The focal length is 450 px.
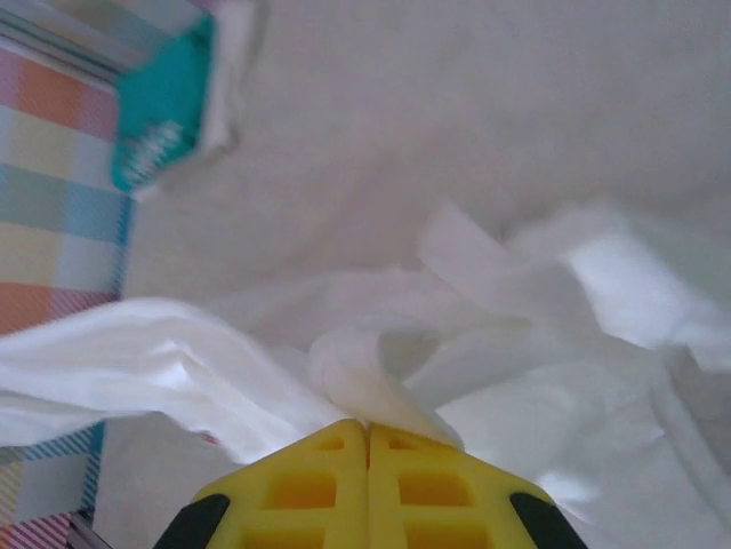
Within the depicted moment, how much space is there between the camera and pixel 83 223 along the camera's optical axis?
0.739 m

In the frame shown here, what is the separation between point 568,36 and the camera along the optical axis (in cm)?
28.1

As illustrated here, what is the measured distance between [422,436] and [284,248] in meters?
0.373

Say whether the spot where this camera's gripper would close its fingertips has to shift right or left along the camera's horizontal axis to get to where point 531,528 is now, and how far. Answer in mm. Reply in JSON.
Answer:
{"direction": "right", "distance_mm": 20}

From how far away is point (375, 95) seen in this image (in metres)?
0.388

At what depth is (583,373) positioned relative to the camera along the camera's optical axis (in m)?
0.232

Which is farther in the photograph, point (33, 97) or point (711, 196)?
point (33, 97)

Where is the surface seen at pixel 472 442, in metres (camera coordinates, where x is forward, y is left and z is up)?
(0.245, -0.061, -0.091)

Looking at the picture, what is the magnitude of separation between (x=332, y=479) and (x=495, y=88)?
306 mm

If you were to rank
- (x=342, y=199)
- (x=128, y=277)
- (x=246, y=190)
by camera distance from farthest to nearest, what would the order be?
(x=128, y=277) > (x=246, y=190) > (x=342, y=199)

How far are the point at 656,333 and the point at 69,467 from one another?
2.706 feet

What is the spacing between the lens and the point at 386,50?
38.7 cm

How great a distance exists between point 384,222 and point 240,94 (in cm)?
29.4

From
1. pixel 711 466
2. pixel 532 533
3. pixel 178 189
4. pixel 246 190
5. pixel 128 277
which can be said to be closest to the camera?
pixel 532 533

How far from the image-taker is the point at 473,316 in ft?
0.887

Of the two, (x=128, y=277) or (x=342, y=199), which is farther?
(x=128, y=277)

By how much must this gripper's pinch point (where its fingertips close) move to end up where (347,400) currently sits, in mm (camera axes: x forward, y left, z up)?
(-6, 4, 11)

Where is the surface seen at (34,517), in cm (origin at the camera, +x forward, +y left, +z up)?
(66.9, 48.9, -36.3)

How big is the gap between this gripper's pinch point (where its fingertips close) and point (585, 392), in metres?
0.181

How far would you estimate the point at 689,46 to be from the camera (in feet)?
0.776

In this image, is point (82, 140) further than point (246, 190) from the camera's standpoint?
Yes

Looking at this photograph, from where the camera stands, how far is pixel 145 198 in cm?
67.9

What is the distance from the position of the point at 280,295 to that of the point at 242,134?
0.218 metres

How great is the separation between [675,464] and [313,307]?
272 millimetres

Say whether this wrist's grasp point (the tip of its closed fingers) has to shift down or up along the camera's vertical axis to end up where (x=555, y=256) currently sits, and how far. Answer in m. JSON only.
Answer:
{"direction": "up", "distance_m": 0.046}

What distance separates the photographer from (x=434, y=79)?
34.8cm

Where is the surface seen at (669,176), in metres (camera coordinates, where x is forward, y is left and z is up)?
(0.233, -0.163, 0.052)
